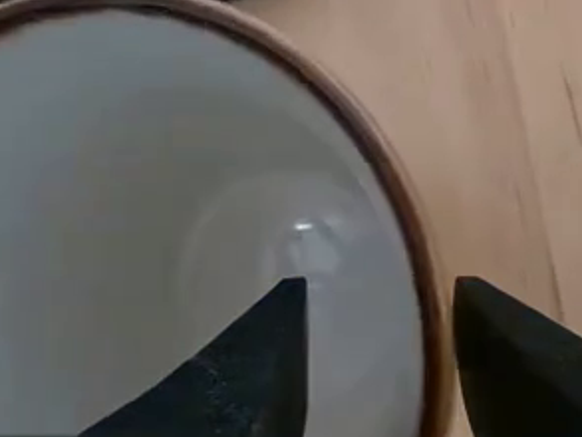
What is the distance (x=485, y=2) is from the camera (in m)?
0.181

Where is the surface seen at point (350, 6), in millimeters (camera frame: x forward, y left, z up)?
(190, -18, 64)

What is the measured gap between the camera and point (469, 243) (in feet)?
0.592

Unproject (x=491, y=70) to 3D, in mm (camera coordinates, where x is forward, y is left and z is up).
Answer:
(180, -58, 42)

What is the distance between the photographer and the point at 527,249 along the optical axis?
177mm

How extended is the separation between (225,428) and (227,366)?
13mm

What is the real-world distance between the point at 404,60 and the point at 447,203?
0.044 metres

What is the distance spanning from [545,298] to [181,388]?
0.441 feet

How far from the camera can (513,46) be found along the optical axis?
0.179 m

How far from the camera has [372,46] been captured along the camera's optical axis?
0.618 feet

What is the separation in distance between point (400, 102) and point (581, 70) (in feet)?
0.168

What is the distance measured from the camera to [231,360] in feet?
0.247

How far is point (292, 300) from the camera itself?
9.6 centimetres

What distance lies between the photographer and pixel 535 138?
0.580 feet

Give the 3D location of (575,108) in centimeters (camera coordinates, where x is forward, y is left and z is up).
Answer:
(17.4, -8.0, 3.1)

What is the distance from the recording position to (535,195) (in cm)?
17.6

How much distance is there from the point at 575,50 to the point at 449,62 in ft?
0.114
